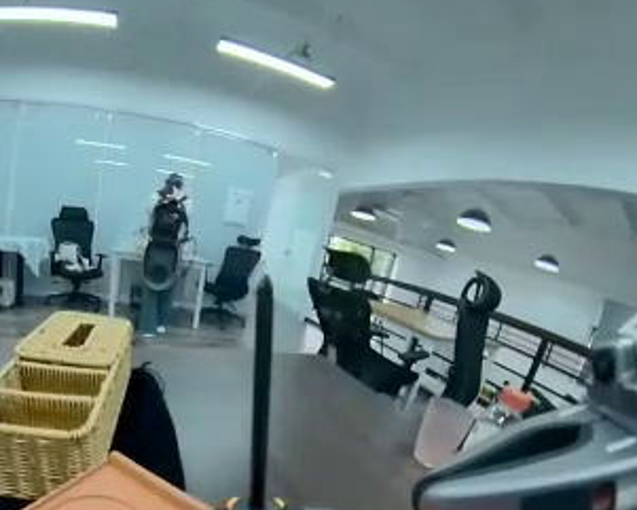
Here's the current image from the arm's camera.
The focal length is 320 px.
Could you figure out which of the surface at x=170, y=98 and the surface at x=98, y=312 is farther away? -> The surface at x=170, y=98
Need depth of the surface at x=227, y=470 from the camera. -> 31 centimetres
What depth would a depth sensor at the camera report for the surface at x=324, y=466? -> 37 centimetres
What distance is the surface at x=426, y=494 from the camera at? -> 12 centimetres
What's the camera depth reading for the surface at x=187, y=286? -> 336 centimetres
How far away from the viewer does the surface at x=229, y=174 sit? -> 398 centimetres
